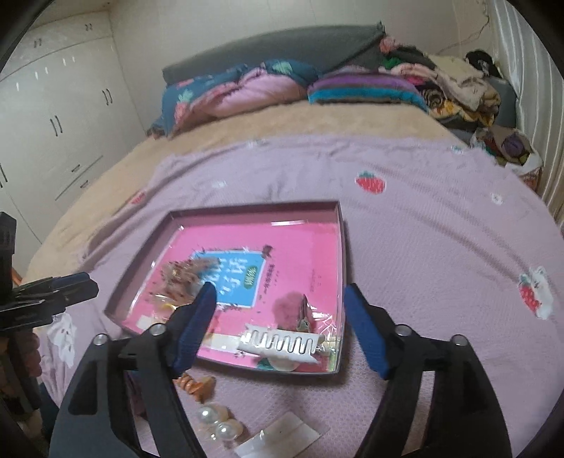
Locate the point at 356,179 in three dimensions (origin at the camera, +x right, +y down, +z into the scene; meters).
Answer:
(0.144, -0.099, 0.382)

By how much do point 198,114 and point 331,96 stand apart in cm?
77.1

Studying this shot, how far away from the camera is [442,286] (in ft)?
0.64

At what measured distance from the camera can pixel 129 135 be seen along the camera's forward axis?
6.676 feet

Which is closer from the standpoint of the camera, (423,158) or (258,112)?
(423,158)

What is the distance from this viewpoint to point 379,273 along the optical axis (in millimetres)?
234

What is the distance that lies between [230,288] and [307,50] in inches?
77.10

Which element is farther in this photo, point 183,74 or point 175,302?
point 183,74

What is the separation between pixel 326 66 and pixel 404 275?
1.88 meters

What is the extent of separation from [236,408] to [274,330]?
0.09 m

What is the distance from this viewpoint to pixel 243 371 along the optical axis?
18.2 centimetres

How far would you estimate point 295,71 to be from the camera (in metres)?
0.97

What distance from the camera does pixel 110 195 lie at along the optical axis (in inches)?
27.51

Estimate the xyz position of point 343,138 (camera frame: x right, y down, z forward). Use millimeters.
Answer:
(171, -252, 534)

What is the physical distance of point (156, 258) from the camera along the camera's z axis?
329 millimetres

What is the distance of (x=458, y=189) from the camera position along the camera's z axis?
0.996ft

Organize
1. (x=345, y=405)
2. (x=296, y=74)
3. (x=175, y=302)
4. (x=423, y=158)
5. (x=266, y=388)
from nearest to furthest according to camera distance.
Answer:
(x=345, y=405) → (x=266, y=388) → (x=175, y=302) → (x=423, y=158) → (x=296, y=74)
